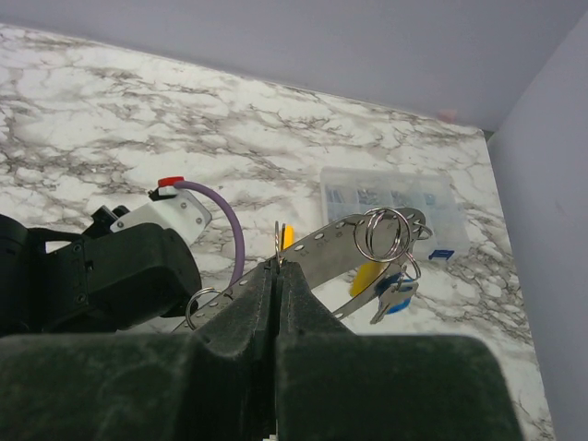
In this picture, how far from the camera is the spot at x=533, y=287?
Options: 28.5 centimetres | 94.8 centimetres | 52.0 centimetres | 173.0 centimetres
52.0 centimetres
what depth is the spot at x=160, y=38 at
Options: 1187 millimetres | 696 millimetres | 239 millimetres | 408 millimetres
696 millimetres
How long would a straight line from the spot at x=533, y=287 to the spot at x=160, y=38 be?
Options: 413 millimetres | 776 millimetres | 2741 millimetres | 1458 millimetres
776 millimetres
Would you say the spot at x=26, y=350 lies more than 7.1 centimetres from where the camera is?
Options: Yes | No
No
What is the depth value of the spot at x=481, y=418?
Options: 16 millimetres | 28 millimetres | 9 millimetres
28 millimetres
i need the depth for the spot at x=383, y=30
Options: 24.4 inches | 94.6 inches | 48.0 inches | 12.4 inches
24.4 inches
